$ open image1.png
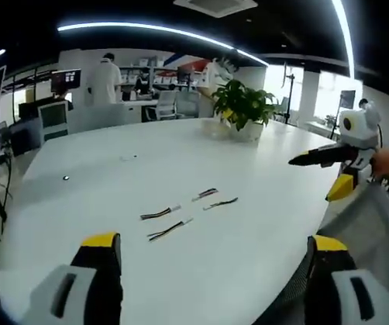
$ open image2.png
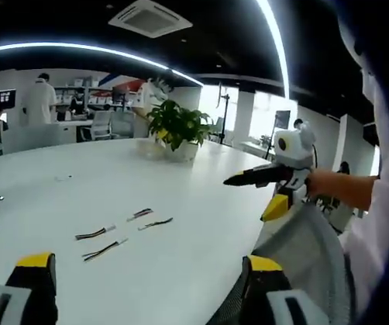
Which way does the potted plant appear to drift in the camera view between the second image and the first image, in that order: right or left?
right
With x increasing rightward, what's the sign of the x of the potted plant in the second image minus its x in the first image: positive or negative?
negative
